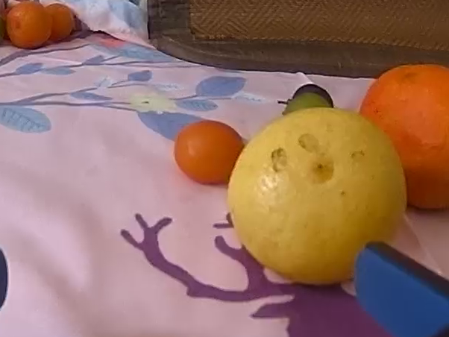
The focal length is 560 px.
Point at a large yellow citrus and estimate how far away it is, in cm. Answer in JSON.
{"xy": [318, 187], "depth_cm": 17.3}
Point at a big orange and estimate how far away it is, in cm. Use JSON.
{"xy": [442, 127], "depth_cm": 21.9}
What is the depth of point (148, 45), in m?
0.441
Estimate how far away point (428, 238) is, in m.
0.222
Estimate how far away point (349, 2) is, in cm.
47.9
